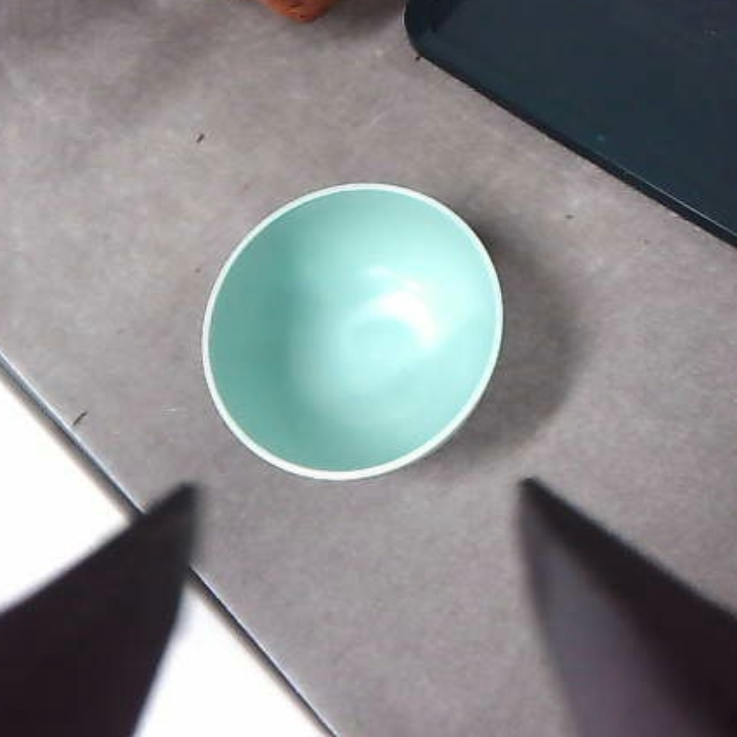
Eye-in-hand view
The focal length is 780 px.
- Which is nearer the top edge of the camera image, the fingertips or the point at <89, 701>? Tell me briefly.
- The fingertips are closer to the top edge than the point at <89, 701>.
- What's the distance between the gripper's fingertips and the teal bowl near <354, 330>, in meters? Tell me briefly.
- 0.229 meters in a straight line.
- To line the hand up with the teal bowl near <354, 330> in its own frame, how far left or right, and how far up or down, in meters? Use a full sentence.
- It's 0.001 meters to the left and 0.060 meters down in the gripper's frame.
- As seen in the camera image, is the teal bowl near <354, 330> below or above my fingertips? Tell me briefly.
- The teal bowl near <354, 330> appears above the fingertips in the camera image.
